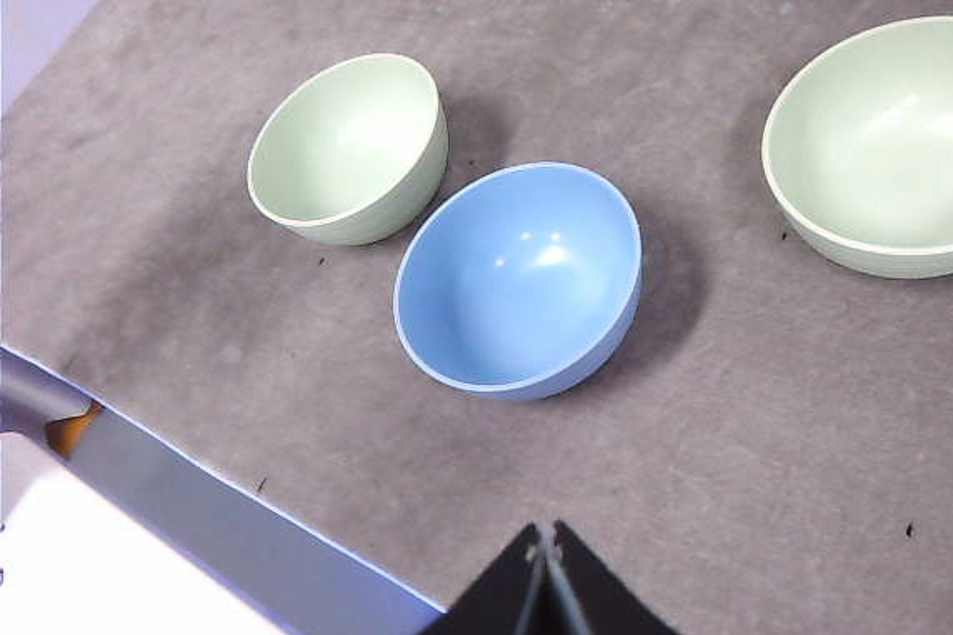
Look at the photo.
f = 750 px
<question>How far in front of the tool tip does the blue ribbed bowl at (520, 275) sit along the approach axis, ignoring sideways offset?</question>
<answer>Something like 32.2 cm.</answer>
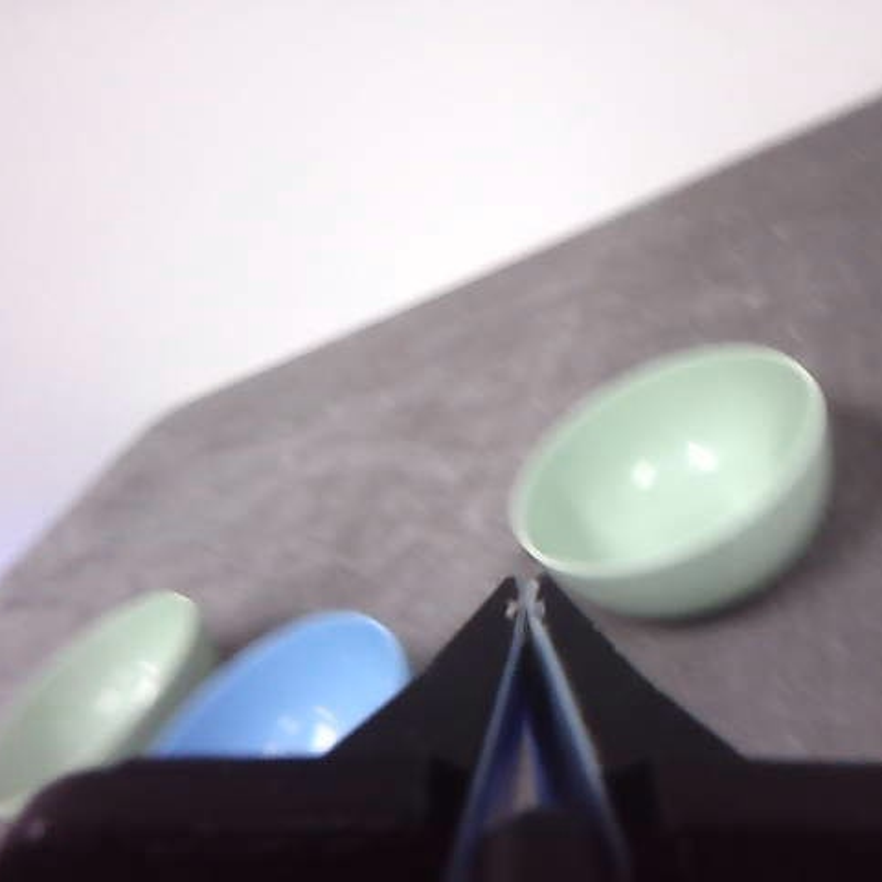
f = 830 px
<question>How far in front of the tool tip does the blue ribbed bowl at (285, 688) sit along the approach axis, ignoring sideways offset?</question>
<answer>Something like 19.8 cm.</answer>
